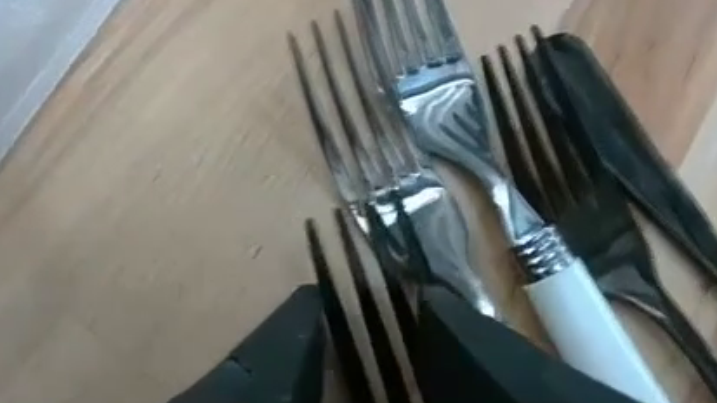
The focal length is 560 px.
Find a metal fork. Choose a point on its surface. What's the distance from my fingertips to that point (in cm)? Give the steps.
Where the fingertips would meet: at (375, 313), depth ~ 11.0 cm
Metal fork: at (382, 167), depth ~ 11.5 cm
Ahead = object depth - fingertip depth = 11.5 - 11.0 = 0.5 cm
Right of the fingertips ~ 0.2 cm
Down from the fingertips ~ -2.9 cm
Straight-line distance = sqrt(ahead**2 + right**2 + down**2) = sqrt(0.5**2 + 0.2**2 + (-2.9)**2) = 2.9 cm
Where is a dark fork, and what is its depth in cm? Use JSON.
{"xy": [568, 186], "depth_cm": 11.9}
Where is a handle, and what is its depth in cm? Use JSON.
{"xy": [575, 313], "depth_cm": 10.9}
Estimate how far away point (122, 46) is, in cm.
11.4
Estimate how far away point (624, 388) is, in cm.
10.7
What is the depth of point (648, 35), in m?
0.138
